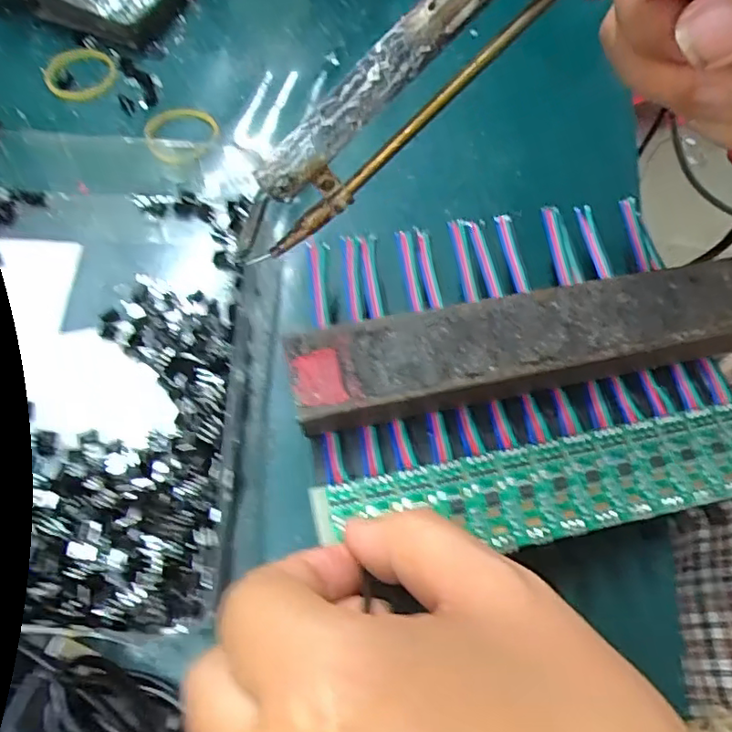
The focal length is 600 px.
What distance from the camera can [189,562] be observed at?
0.193 meters

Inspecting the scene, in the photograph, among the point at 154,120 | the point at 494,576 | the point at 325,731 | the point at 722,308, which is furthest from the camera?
the point at 154,120

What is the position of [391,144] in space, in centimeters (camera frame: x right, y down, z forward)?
(0.7, -6.4, 17.3)

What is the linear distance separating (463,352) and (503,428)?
33mm

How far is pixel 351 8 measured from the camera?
333mm

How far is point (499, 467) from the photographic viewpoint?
20.6cm

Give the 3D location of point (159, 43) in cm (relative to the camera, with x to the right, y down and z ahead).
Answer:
(-10.7, -16.7, 31.2)

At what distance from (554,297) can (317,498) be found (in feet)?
0.357

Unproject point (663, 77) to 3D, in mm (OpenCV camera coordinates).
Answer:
(92, -89, 187)

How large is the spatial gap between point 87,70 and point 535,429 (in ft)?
0.906

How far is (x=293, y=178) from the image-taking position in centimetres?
16.7

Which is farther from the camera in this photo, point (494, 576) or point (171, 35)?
point (171, 35)

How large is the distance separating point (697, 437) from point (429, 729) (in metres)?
0.157

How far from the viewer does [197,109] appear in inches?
11.49

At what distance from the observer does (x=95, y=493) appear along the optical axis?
204 mm

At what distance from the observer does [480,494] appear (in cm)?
20.0

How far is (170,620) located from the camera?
0.184 meters

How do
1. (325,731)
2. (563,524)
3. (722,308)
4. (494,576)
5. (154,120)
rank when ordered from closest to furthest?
(325,731) < (494,576) < (563,524) < (722,308) < (154,120)

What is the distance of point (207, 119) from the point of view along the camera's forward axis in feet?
0.958

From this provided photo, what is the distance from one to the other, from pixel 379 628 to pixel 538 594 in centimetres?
4.1

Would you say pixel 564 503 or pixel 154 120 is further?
pixel 154 120

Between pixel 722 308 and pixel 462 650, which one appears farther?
pixel 722 308

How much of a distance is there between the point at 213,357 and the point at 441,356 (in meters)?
0.086
